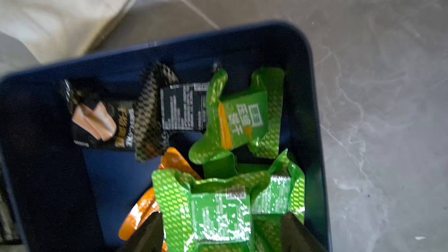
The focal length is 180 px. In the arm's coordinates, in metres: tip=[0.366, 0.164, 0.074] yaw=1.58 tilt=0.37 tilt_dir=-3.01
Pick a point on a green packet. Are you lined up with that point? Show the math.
Green packet: at (244, 114)
Spot straight below the gripper: (220, 193)
Error right in the picture: about 0.015 m
Error up in the picture: about 0.051 m
Picture right, in the arm's axes = (cos(yaw), sin(yaw)) = (cos(1.58), sin(1.58)) = (-0.009, 1.000)
Picture up, in the arm's axes = (-sin(yaw), cos(yaw)) = (-1.000, -0.009)
Move = error right * picture right + error up * picture up = 0.015 * (-0.009, 1.000) + 0.051 * (-1.000, -0.009) = (-0.051, 0.015) m
Goal = tip + move = (0.366, 0.164) + (-0.051, 0.015) = (0.315, 0.179) m
Length of the move = sqrt((-0.051)^2 + 0.015^2) = 0.053 m
Lined up (within 0.02 m)? 0.053 >= 0.02, so no
